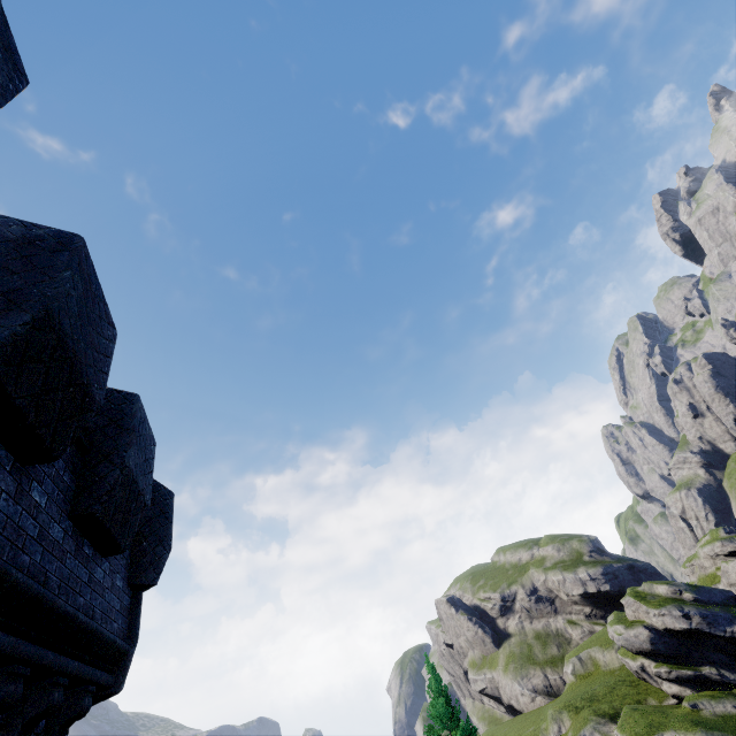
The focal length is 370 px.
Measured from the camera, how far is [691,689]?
38.5m

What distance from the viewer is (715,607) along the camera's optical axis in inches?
1572

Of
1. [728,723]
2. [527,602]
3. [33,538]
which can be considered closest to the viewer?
[33,538]

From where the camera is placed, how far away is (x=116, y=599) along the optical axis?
18.1 feet

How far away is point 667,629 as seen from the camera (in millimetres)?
40625

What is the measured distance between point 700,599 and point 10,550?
60421mm

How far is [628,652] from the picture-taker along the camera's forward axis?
44.2 metres

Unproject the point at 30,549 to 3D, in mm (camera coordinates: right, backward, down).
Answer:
(-3110, -3391, 1669)

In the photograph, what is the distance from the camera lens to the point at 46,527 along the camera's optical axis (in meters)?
3.69

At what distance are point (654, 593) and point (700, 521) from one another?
146 feet

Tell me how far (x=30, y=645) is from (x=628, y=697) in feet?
206

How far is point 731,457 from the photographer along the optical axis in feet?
257

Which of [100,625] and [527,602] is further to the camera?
[527,602]

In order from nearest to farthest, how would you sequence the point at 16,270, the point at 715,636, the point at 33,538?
the point at 16,270, the point at 33,538, the point at 715,636

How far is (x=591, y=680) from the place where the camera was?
161 feet

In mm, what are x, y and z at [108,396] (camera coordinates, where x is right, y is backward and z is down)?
(-3733, -5297, 406)

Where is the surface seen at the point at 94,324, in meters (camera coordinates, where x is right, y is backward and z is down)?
(-2.86, -3.85, -0.45)

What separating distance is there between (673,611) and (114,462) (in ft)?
188

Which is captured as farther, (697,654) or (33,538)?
(697,654)

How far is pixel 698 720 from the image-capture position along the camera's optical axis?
3441cm

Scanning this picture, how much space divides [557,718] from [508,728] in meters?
11.3

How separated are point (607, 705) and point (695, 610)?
15.5 meters

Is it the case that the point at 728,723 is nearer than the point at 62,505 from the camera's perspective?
No
